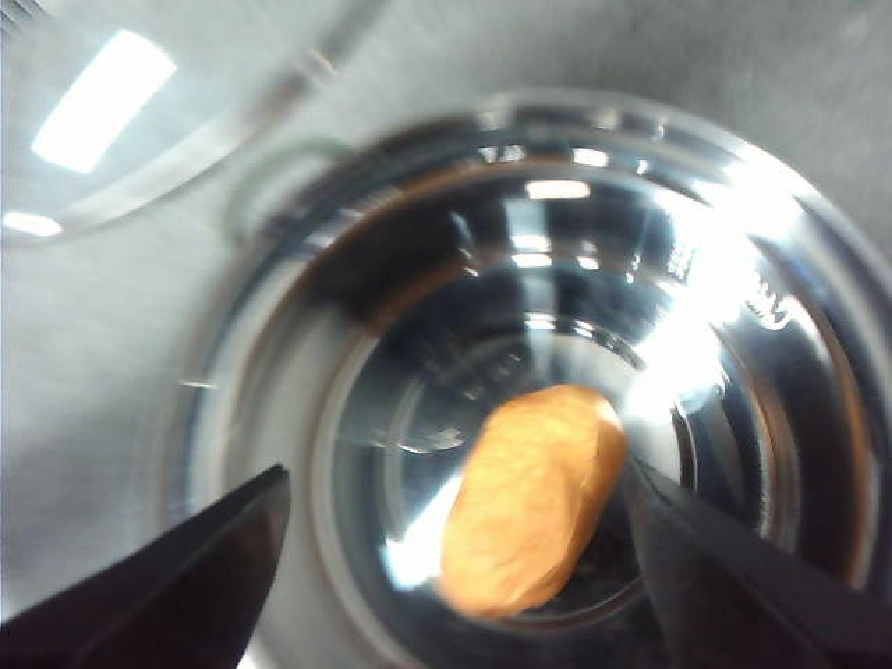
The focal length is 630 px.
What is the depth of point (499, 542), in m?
0.207
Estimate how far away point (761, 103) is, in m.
0.349
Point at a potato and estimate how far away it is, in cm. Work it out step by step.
Pixel: (547, 459)
Edge pixels: (477, 616), (579, 386)
Span in the image = sqrt((579 - 477)^2 + (616 - 386)^2) = 252 px
Physical span: about 8.6 cm
Depth = focal length * physical span / span in the image = 630 * 8.6 / 252 = 21.5 cm
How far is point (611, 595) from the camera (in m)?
0.252
